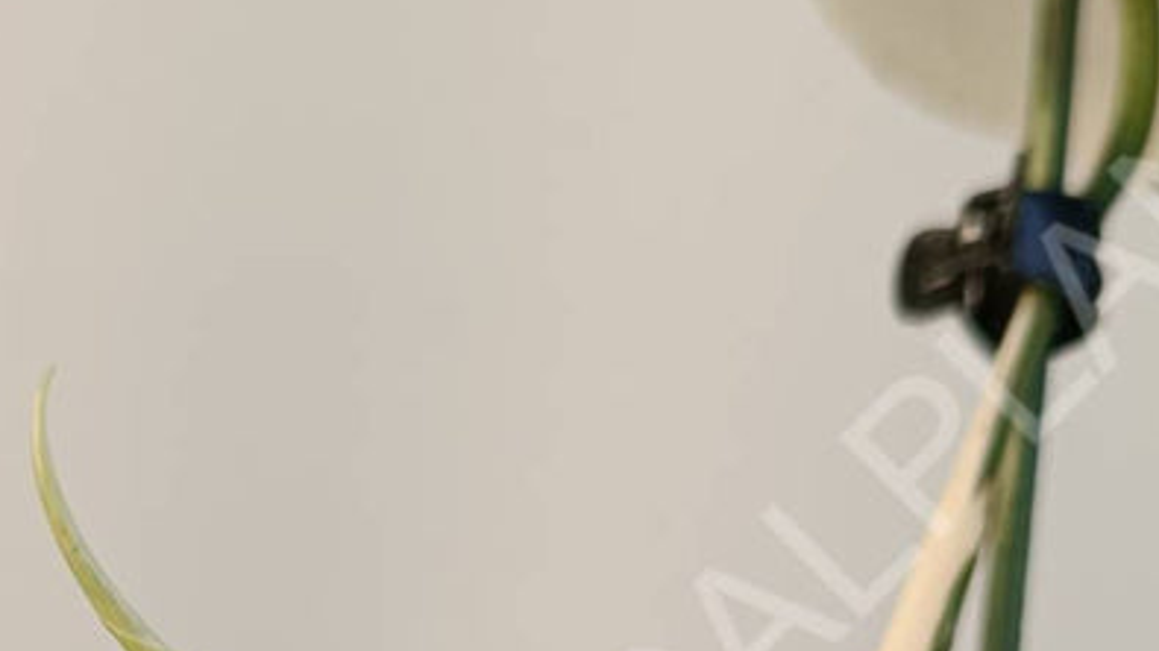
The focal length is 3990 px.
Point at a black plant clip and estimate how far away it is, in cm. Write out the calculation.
Position in the image: (1007, 262)
Edge pixels: (896, 282), (1101, 247)
Size in the image = sqrt((1101 - 896)**2 + (282 - 247)**2) = 208 px
Actual size ~ 1.8 cm
Distance from the camera = focal length * actual size / size in the image = 3990 * 1.8 / 208 = 34.5 cm
